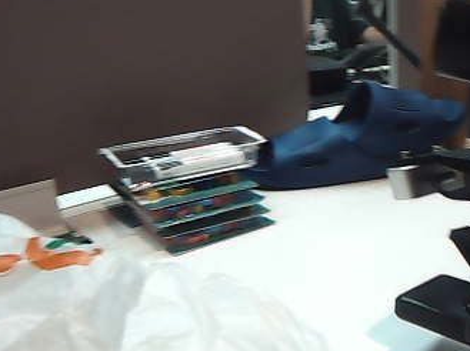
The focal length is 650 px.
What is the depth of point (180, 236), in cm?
68.4
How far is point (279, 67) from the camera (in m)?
0.964
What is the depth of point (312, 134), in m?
0.857
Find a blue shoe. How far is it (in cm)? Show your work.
Location: (383, 123)
Edge pixels: (266, 187), (427, 96)
Size in the image = sqrt((427 - 266)^2 + (187 - 96)^2) = 185 px
Actual size ≈ 25.1 cm
Depth = focal length * actual size / size in the image = 650 * 25.1 / 185 = 88.2 cm
